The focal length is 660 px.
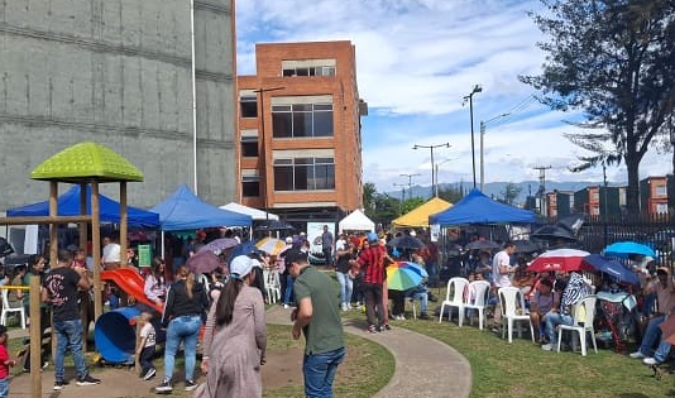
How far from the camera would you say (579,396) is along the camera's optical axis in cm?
815

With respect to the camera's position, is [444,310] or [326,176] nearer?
[444,310]

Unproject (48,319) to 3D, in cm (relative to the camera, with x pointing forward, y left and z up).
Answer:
(1092, 471, -196)

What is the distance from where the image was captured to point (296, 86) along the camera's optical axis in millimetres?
47201

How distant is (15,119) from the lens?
27.4 m

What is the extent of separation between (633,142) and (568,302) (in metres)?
22.6

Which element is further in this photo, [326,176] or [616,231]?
[326,176]

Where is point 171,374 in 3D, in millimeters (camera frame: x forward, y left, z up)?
(8775, 2187, -2314)

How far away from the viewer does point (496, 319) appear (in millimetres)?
13447

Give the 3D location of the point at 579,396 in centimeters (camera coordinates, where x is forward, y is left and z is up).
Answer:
(815, -301, -245)

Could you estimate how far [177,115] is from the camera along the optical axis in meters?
33.3

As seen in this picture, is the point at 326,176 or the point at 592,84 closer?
the point at 592,84

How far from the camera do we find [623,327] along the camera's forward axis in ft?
36.6

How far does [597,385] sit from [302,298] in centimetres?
474

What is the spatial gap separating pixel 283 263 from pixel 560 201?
6076 centimetres

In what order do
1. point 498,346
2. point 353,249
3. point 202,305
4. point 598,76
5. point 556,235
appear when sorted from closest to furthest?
point 202,305, point 498,346, point 556,235, point 353,249, point 598,76

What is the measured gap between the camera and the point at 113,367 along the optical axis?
10.5m

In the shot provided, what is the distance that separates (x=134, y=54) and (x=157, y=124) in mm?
3436

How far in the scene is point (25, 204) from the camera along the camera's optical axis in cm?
2769

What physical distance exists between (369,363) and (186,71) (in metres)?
26.4

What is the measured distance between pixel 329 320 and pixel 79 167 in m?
6.94

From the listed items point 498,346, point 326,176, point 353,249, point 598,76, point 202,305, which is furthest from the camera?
point 326,176

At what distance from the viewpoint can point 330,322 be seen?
6.17m
